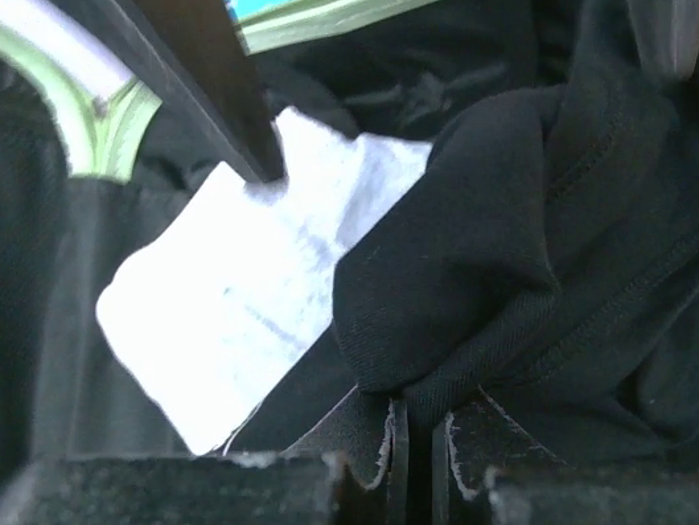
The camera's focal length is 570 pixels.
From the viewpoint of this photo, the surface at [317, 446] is 8.1 centimeters away.
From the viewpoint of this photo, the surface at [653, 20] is 8.9 centimeters away.
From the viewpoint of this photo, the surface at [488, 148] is 11.2 centimeters away.
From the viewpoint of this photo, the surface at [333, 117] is 36.2 centimeters away.
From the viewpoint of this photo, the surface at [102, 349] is 38.6 centimeters away.
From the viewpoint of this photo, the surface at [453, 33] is 29.8 centimeters away.
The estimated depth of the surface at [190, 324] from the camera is 33.3 centimeters.
